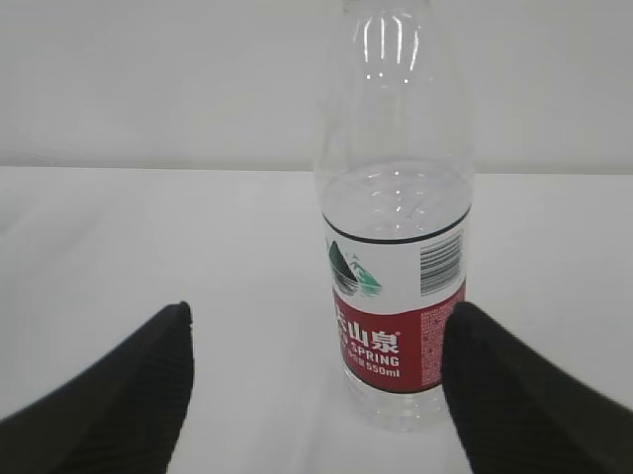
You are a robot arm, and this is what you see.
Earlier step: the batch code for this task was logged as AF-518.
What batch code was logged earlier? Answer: AF-518
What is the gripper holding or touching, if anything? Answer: Nothing, as far as can be seen
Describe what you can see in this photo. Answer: A clear plastic bottle with a red and white label stands upright on a plain, light-coloured surface, with its top cut off by the edge of the photo. Two dark, blurry gripper fingers show at the bottom left and bottom right. The background is a plain pale grey.
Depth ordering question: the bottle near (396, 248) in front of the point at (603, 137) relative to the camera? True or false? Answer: true
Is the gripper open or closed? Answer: The gripper is open.
